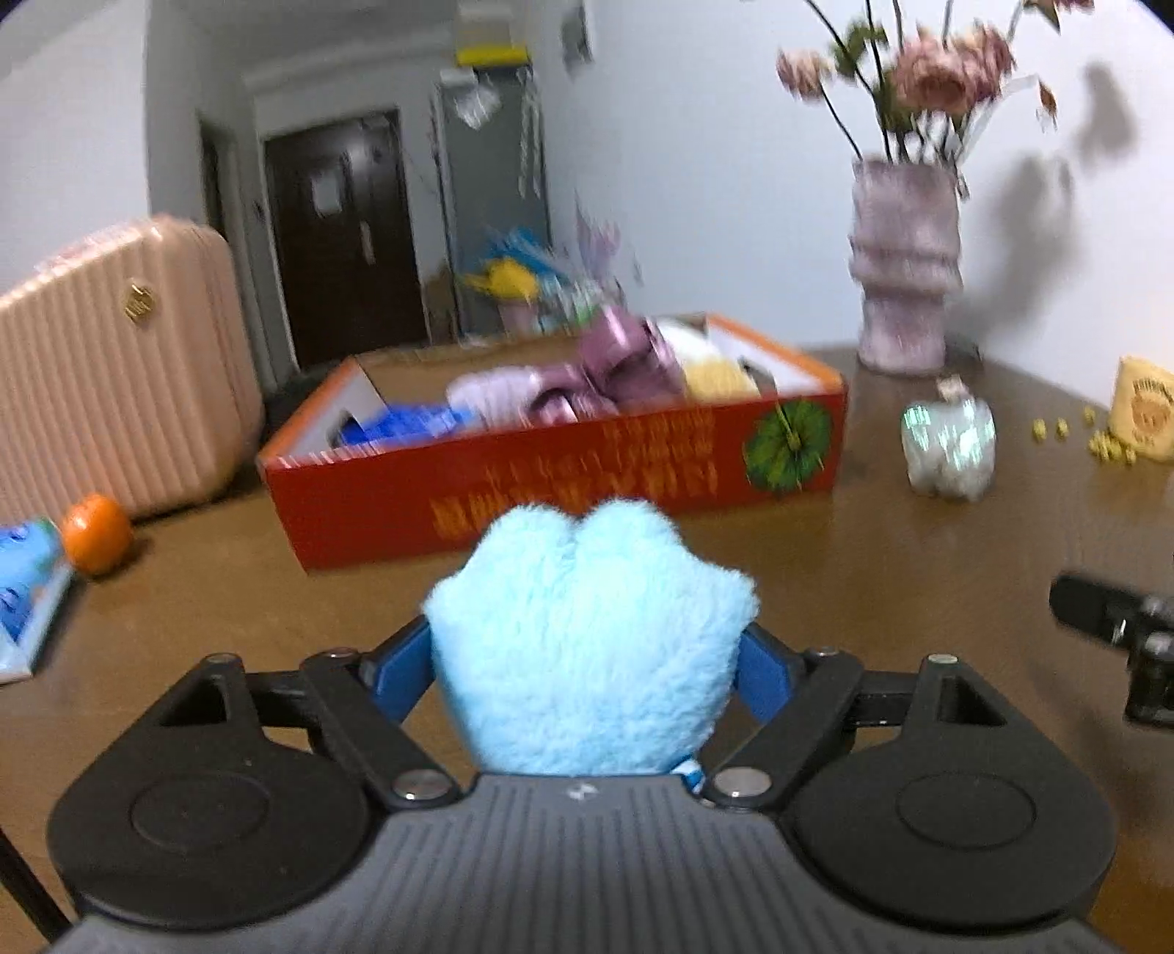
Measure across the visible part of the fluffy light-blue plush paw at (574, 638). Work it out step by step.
True span ≈ 7.5 cm
Opposite edges: (433, 643), (739, 634)
Span in pixels = √((739 - 433)² + (643 - 634)²) = 306 px
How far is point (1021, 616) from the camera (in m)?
0.197
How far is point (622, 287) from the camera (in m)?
1.940
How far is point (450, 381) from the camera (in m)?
0.469
